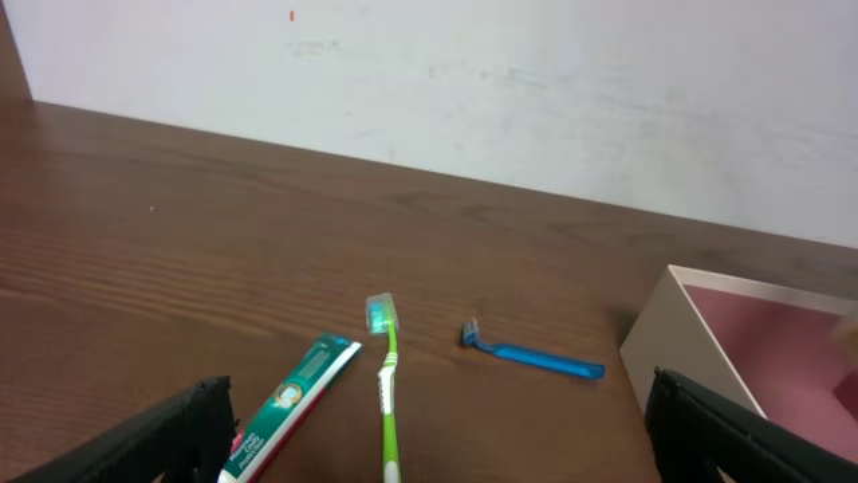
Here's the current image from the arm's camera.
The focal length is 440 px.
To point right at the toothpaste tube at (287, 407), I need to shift 0.083 m left and 0.123 m down.
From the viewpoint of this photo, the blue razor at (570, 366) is 0.330 m away.
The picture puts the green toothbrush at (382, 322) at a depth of 0.330 m.
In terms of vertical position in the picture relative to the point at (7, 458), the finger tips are further up.
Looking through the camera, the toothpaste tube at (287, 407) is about 0.250 m away.
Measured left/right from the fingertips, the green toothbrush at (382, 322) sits 0.037 m left.
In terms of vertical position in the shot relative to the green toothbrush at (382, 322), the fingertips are further down.
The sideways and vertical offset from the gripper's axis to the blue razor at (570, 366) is 0.105 m right and 0.158 m down.
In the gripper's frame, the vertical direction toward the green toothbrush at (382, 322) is down.
